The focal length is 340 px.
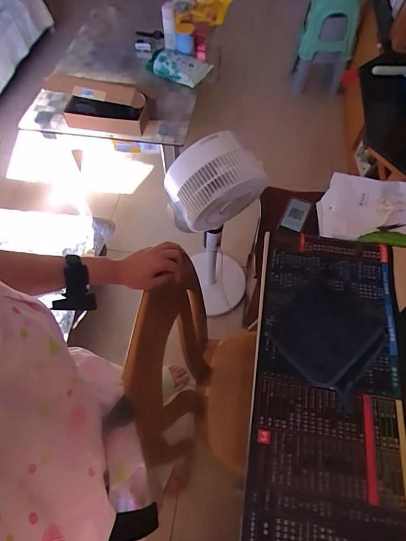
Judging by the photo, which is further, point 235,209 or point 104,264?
point 235,209

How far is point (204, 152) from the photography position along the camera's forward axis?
890 mm

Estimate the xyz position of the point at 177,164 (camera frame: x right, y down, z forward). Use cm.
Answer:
(-7.2, -29.7, 94.2)

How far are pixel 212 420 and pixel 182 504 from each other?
963mm

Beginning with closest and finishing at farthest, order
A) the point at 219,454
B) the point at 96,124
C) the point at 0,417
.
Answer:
the point at 0,417 < the point at 219,454 < the point at 96,124

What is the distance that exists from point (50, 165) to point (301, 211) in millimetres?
1333

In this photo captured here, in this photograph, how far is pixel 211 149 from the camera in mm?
891

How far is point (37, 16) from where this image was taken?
1.896 metres

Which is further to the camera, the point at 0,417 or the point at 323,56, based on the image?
the point at 323,56

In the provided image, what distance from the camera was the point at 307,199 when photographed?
1.140 meters

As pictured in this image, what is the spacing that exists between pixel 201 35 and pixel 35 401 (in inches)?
69.71

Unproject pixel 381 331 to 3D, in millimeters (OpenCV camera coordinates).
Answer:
(380, 129, 716)

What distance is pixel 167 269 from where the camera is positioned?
614 millimetres

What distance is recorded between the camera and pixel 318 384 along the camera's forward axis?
0.664 metres

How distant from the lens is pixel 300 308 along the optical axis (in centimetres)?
74.6

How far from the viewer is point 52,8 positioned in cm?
212.3

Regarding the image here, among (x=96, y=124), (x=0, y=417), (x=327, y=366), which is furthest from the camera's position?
(x=96, y=124)

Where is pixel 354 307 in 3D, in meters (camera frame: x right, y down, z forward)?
(0.335, 0.081, 0.742)

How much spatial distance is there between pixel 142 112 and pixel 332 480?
131.8 cm

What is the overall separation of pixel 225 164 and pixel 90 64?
1.191 metres

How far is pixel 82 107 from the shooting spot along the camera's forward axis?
1.405 meters

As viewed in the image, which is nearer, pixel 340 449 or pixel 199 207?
pixel 340 449

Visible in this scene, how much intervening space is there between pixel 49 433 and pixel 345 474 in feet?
1.776
